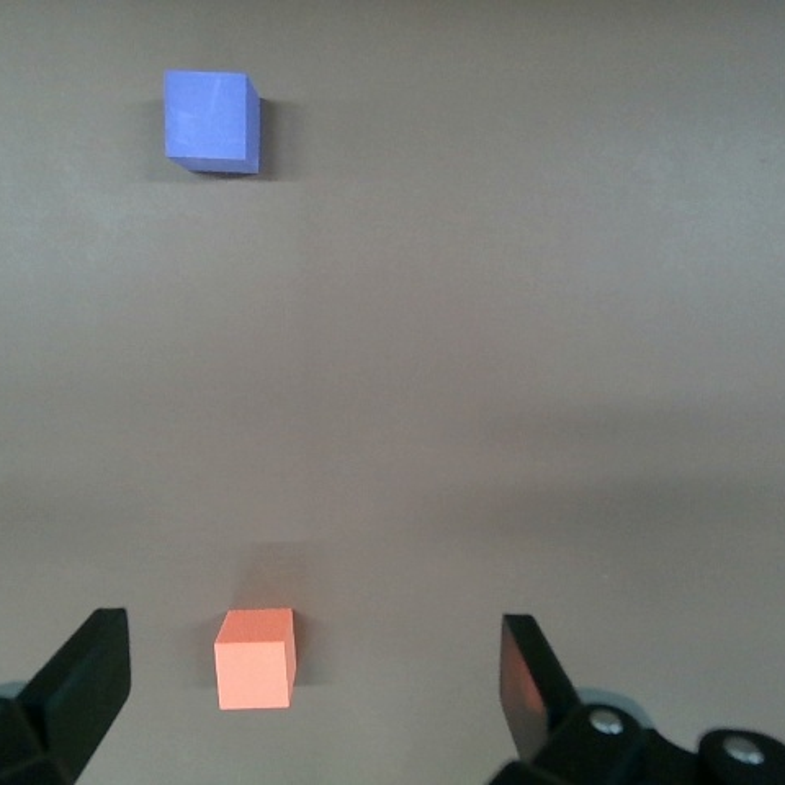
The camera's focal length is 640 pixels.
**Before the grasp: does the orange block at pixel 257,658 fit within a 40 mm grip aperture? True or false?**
false

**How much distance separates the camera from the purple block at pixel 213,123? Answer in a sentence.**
The estimated depth of the purple block at pixel 213,123 from the camera is 459 mm.

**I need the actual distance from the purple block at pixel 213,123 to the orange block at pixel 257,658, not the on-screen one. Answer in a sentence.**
As the crow flies, the purple block at pixel 213,123 to the orange block at pixel 257,658 is 430 mm.

